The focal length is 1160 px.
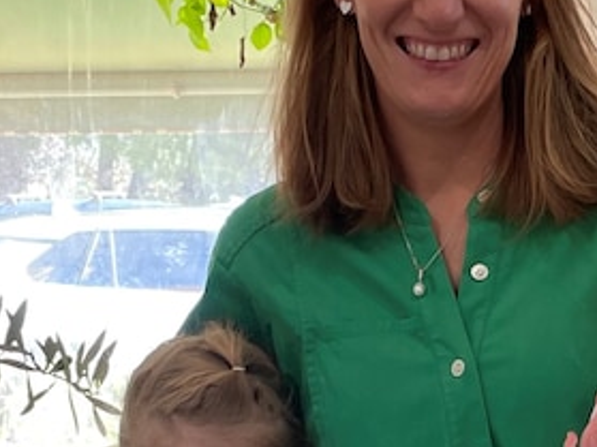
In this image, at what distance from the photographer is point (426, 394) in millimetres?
1082

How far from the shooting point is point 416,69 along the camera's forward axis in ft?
3.54

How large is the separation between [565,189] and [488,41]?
0.52 feet

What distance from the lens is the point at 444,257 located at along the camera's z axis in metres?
1.13

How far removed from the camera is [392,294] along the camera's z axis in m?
1.12

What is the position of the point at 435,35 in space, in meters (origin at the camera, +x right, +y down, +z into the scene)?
(0.13, -0.17, 1.06)

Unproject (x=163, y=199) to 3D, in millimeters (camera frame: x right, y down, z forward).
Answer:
(-429, -77, 3864)

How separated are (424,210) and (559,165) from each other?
144 millimetres

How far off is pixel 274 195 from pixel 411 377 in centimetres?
26

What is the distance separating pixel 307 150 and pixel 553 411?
0.36m

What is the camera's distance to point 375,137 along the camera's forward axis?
3.86 ft

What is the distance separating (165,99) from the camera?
386 centimetres

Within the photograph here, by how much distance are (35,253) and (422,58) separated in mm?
3050

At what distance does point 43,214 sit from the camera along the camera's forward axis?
3.94 metres

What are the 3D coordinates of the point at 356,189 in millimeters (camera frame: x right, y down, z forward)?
(59, -34, 1156)

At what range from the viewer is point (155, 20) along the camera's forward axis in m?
3.84

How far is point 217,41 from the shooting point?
378 centimetres

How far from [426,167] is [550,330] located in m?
0.22
